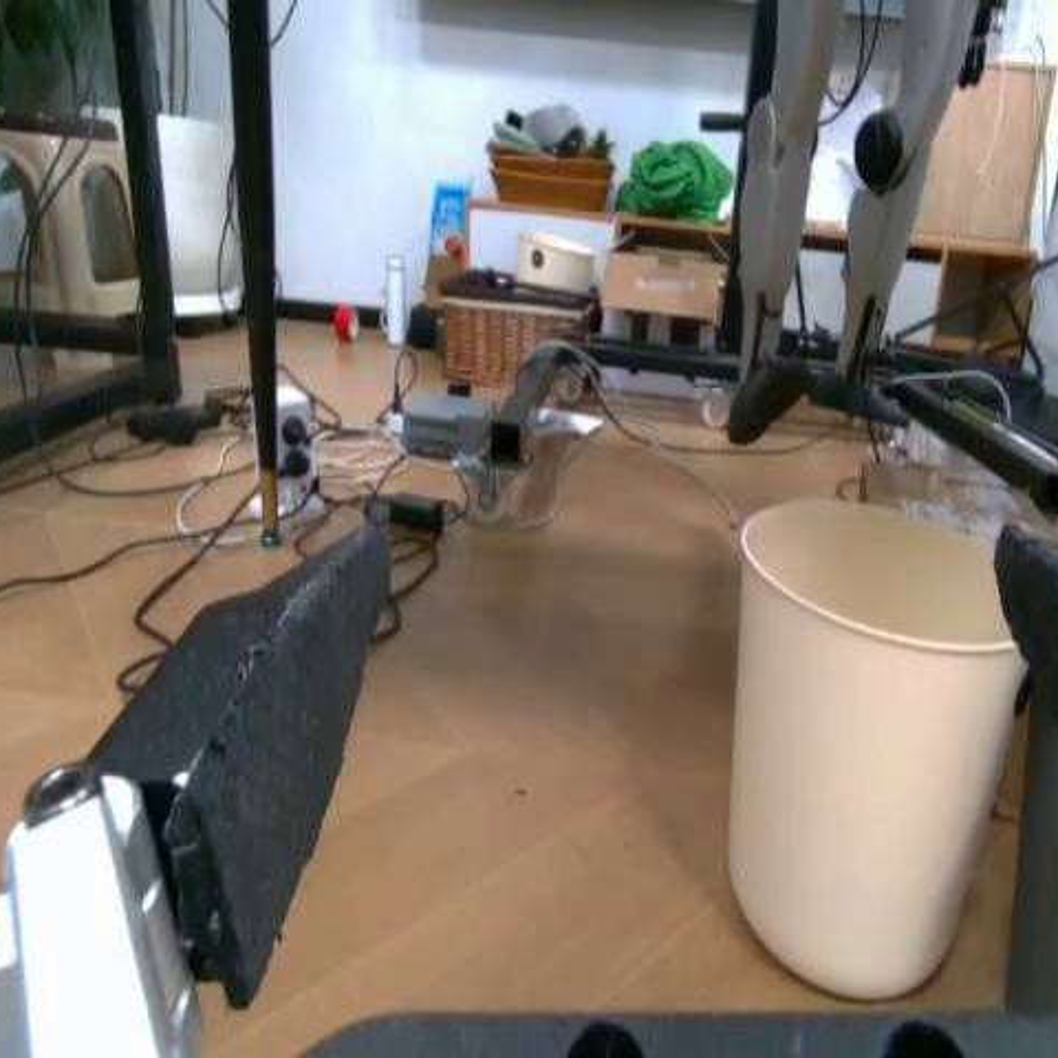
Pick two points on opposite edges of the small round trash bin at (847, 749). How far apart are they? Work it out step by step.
Actual span: about 18.9 cm
Endpoints: (735, 744), (1004, 757)
Span in pixels = sqrt((1004 - 735)^2 + (757 - 744)^2) = 269 px
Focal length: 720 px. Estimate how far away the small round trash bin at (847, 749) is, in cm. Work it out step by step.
Distance from the camera = focal length * actual span / span in pixels = 720 * 18.9 / 269 = 50.6 cm
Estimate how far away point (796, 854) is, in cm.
52.5
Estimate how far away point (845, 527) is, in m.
0.645
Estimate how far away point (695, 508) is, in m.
1.431
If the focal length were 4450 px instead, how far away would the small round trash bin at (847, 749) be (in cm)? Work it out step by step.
Distance from the camera = focal length * actual span / span in pixels = 4450 * 18.9 / 269 = 312.7 cm
